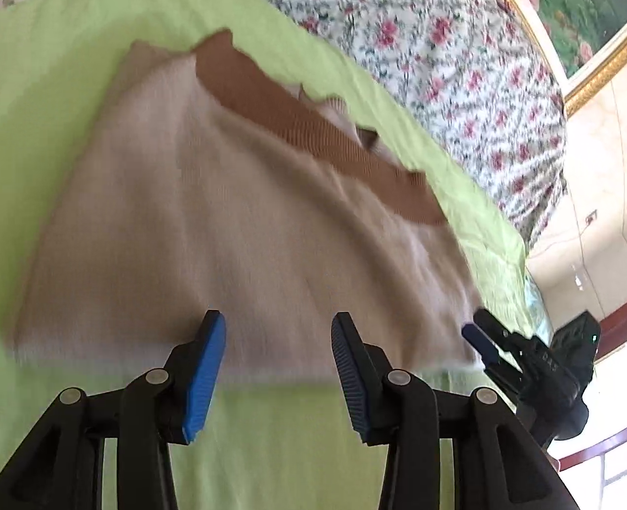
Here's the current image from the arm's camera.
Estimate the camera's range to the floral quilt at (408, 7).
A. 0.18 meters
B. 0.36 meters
B.
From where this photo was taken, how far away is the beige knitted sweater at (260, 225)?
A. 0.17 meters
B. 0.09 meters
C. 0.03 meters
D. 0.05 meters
A.
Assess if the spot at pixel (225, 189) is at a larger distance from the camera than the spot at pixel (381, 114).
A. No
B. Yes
A.
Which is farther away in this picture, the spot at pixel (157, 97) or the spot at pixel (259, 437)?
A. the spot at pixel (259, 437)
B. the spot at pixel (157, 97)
B.
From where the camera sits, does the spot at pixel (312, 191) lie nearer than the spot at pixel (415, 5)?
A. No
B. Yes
B.
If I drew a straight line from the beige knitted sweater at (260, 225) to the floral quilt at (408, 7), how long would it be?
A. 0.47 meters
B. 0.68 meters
A.
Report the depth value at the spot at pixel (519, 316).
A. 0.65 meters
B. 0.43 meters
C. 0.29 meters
A.
